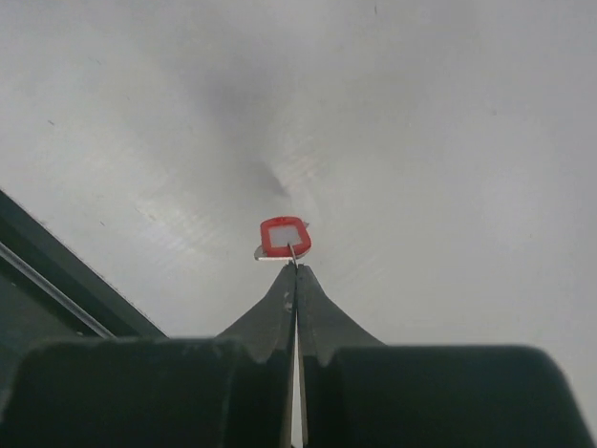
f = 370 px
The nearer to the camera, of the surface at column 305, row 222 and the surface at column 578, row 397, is the surface at column 305, row 222.
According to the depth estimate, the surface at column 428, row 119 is 23.0 cm from the camera.
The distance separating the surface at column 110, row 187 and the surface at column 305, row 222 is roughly 11.7 cm.
